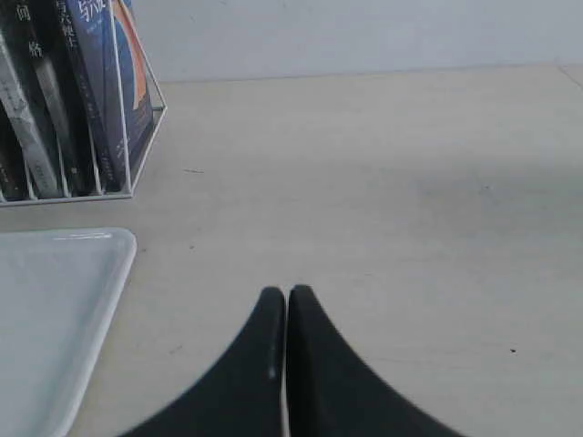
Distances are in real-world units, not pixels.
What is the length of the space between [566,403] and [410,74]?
0.476 metres

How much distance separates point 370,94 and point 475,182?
0.216 m

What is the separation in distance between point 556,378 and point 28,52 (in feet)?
1.486

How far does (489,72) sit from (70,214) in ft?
1.822

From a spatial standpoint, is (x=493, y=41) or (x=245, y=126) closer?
(x=245, y=126)

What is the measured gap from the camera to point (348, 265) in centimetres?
35.4

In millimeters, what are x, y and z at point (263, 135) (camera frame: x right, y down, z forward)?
(-31, -75, 523)

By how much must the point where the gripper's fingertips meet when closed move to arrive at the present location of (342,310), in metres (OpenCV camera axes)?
(0.038, 0.048, 0.201)

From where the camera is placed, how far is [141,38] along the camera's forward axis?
0.620 metres

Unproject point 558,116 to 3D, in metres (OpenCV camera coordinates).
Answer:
(0.307, -0.095, 0.519)

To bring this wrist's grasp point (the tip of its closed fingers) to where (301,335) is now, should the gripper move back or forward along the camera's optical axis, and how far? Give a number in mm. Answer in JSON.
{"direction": "back", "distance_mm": 29}

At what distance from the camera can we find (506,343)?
0.960 ft

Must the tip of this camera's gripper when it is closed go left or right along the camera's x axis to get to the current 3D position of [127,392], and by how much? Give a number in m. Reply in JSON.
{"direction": "left", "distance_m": 0.100}

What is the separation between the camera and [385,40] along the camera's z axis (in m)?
0.613

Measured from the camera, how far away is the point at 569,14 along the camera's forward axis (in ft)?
1.926

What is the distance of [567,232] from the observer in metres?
0.370

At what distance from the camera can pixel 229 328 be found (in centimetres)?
31.4

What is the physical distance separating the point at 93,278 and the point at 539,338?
0.320 meters

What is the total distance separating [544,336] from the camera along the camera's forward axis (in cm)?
29.5

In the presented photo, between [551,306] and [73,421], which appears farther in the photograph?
[551,306]

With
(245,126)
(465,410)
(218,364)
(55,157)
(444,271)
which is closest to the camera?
(218,364)

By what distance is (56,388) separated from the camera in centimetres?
27.9

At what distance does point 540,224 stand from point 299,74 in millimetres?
387

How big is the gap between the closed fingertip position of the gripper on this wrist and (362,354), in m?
0.192

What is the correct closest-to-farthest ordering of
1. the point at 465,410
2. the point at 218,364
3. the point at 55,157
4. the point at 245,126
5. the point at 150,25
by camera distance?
the point at 218,364
the point at 465,410
the point at 55,157
the point at 245,126
the point at 150,25

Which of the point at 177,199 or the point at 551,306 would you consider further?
the point at 177,199

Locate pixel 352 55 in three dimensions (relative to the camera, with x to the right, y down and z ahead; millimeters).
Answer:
(88, -200, 628)
